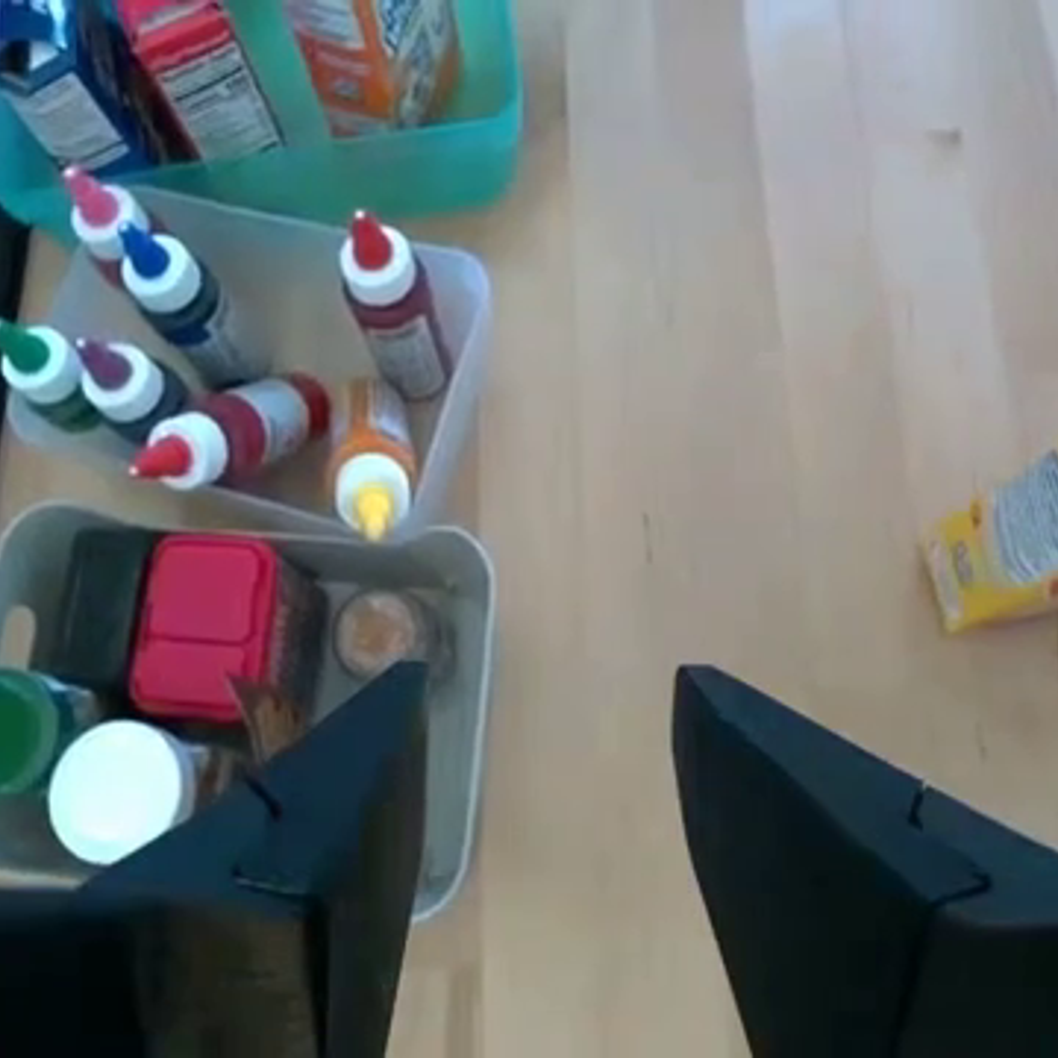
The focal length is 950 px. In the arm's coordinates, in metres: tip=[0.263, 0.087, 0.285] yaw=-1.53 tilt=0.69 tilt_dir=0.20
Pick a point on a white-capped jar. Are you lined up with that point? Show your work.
White-capped jar: pixel (121, 792)
Going straight down, the gripper lands at: (586, 820)
Offset right in the picture ≈ -0.144 m
Offset up in the picture ≈ 0.005 m
Picture right, in the arm's axes = (cos(yaw), sin(yaw)) = (cos(-1.53), sin(-1.53)) = (0.041, -0.999)
Picture up, in the arm's axes = (-sin(yaw), cos(yaw)) = (0.999, 0.041)
Move = offset right × picture right + offset up × picture up = -0.144 × (0.041, -0.999) + 0.005 × (0.999, 0.041) = (-0.001, 0.144) m
Target = tip + move = (0.263, 0.087) + (-0.001, 0.144) = (0.262, 0.231) m
Length of the move = √((-0.001)² + 0.144²) = 0.144 m
Lined up (within 0.02 m)? 0.144 ≥ 0.02, so no
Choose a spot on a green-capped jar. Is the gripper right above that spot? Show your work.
Green-capped jar: pixel (1, 724)
Going straight down, the gripper lands at: (586, 820)
Offset right in the picture ≈ -0.189 m
Offset up in the picture ≈ 0.027 m
Picture right, in the arm's axes = (cos(yaw), sin(yaw)) = (cos(-1.53), sin(-1.53)) = (0.041, -0.999)
Picture up, in the arm's axes = (-sin(yaw), cos(yaw)) = (0.999, 0.041)
Move = offset right × picture right + offset up × picture up = -0.189 × (0.041, -0.999) + 0.027 × (0.999, 0.041) = (0.019, 0.190) m
Target = tip + move = (0.263, 0.087) + (0.019, 0.190) = (0.282, 0.277) m
Length of the move = √(0.019² + 0.190²) = 0.191 m
Lined up (within 0.02 m)? 0.191 ≥ 0.02, so no
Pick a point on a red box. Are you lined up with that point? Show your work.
Red box: pixel (207, 627)
Going straight down, the gripper lands at: (586, 820)
Offset right in the picture ≈ -0.131 m
Offset up in the picture ≈ 0.064 m
Picture right, in the arm's axes = (cos(yaw), sin(yaw)) = (cos(-1.53), sin(-1.53)) = (0.041, -0.999)
Picture up, in the arm's axes = (-sin(yaw), cos(yaw)) = (0.999, 0.041)
Move = offset right × picture right + offset up × picture up = -0.131 × (0.041, -0.999) + 0.064 × (0.999, 0.041) = (0.059, 0.133) m
Target = tip + move = (0.263, 0.087) + (0.059, 0.133) = (0.322, 0.220) m
Length of the move = √(0.059² + 0.133²) = 0.145 m
Lined up (within 0.02 m)? 0.145 ≥ 0.02, so no
